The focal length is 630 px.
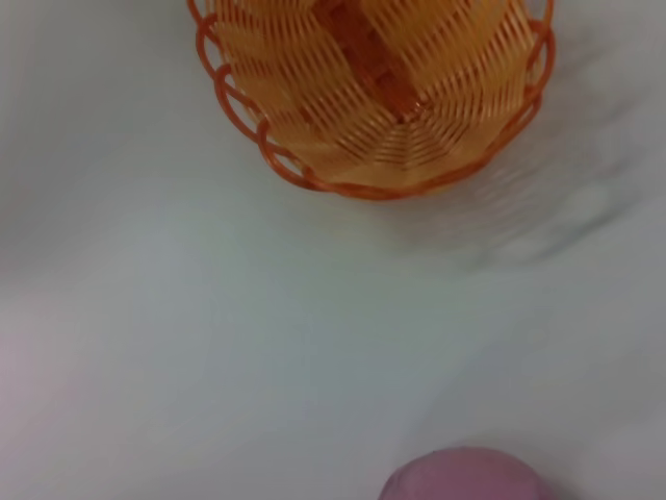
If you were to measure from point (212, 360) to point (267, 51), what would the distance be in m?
0.142

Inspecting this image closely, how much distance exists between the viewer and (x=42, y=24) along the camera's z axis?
0.348 meters

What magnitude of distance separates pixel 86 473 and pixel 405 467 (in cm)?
13.4

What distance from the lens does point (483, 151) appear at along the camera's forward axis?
0.235 meters

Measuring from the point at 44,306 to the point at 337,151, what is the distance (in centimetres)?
15.3

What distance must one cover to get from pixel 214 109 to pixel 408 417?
0.169 meters

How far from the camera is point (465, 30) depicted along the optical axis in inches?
10.55

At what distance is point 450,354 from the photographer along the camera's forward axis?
0.784ft

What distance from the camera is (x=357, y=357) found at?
247 millimetres

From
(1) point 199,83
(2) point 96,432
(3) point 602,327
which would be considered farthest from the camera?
(1) point 199,83

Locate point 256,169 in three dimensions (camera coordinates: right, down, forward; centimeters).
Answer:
(-3.8, -3.7, 28.6)

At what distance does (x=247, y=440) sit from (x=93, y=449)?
68 mm

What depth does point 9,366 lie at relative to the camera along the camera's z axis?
0.286 meters

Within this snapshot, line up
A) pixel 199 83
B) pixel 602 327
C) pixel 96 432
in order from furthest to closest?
1. pixel 199 83
2. pixel 96 432
3. pixel 602 327

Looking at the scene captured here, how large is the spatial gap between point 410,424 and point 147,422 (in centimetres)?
10.9

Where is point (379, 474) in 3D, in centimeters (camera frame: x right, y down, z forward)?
(1.4, 8.2, 23.2)

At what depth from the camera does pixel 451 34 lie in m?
0.271

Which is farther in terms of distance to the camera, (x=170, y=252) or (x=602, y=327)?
(x=170, y=252)

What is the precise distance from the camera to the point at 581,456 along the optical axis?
21.7cm

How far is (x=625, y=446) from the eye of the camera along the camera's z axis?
21.5 centimetres

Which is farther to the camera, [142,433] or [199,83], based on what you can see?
[199,83]

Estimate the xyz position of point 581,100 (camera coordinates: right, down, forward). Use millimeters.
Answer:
(98, -61, 257)

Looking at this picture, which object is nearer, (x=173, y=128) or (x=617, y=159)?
(x=617, y=159)
